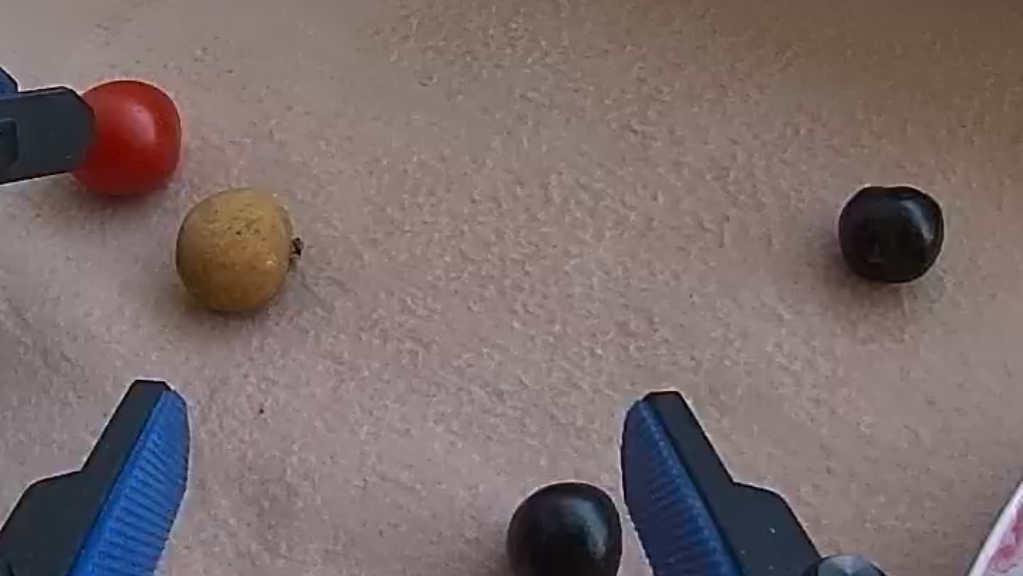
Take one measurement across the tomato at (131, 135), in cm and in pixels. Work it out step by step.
Actual span ≈ 3.1 cm
Opposite edges: (122, 199), (139, 81)
Span in the image = √((139 - 122)² + (199 - 81)²) = 119 px
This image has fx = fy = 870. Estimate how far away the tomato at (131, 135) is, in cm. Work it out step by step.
Depth = focal length × actual span / span in the image = 870 × 3.1 / 119 = 22.7 cm
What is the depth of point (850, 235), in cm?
17.7
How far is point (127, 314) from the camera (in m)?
0.20
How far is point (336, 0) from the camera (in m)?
0.26
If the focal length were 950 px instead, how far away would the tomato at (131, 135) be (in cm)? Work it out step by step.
Depth = focal length × actual span / span in the image = 950 × 3.1 / 119 = 24.7 cm
